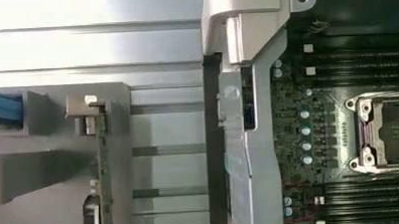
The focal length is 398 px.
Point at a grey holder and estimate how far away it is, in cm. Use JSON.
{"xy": [13, 179], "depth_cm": 25.0}
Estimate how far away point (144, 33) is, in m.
0.38
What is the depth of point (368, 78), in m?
0.36
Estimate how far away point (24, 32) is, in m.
0.38
